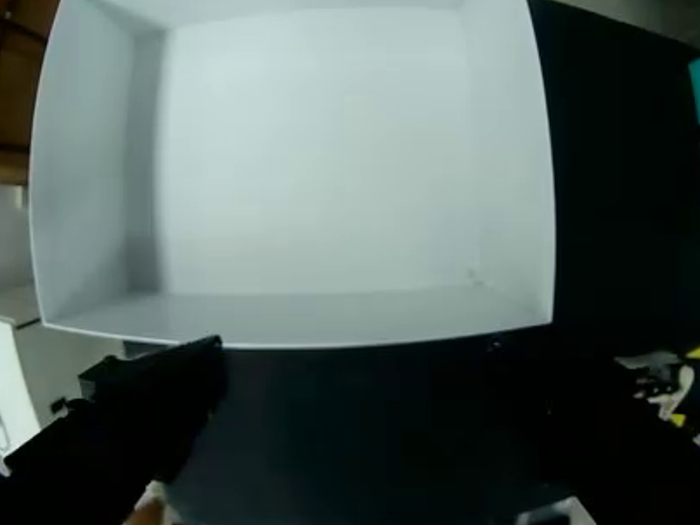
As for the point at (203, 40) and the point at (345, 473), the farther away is the point at (345, 473).
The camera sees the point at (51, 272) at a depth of 22.6 cm.
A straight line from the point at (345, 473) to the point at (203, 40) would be 50.9 cm long.
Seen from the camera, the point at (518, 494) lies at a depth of 39.3 cm.
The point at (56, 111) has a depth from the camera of 21.2 cm.
